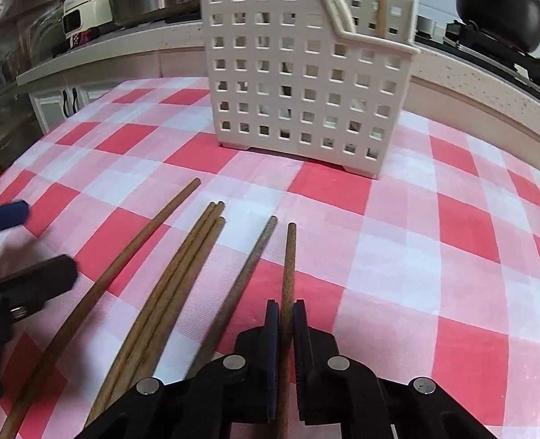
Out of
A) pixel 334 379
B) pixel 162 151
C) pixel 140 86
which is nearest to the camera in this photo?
pixel 334 379

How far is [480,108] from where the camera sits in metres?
0.249

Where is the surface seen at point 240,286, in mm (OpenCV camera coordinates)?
(-15, 34, 139)

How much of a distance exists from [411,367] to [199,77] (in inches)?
18.17

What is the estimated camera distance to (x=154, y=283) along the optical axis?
0.463 ft

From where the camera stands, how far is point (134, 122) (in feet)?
0.955

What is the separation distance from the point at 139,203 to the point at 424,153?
261 mm

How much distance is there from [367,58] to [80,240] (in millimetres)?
228

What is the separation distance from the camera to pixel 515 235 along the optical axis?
0.539 feet

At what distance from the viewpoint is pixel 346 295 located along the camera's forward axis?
0.446 feet

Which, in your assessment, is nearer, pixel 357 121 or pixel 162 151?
pixel 357 121

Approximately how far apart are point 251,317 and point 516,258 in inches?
7.97

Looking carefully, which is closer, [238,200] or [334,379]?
[334,379]

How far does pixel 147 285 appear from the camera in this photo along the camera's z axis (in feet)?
0.461

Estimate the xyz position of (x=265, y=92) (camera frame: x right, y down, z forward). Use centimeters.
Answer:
(-0.4, -9.3, 18.7)

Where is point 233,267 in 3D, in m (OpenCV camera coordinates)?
(-0.020, 0.026, 0.149)

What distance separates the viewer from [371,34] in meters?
0.182

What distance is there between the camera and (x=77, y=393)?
93 mm

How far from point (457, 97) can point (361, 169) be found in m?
0.205

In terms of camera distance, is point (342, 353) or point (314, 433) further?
point (342, 353)

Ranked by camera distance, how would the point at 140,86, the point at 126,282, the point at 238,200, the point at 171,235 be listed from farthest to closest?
the point at 140,86 → the point at 238,200 → the point at 171,235 → the point at 126,282

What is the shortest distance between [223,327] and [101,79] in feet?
2.100

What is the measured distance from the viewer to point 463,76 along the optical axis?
228mm
